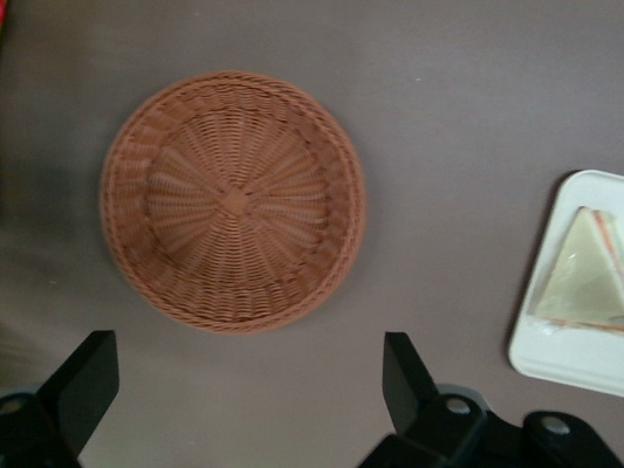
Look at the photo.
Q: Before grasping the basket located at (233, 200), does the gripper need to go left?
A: Yep.
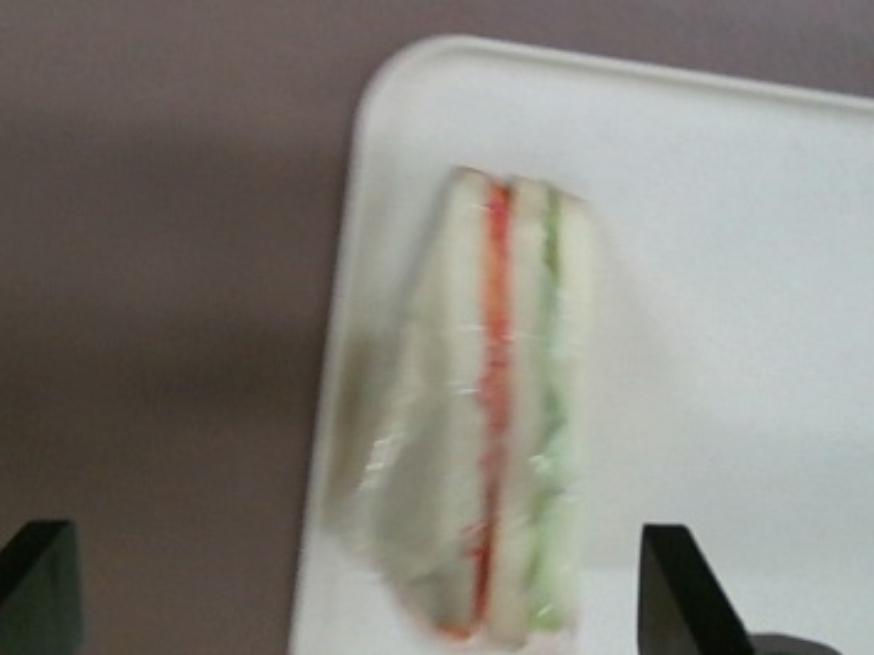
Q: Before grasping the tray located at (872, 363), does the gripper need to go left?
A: Nope.
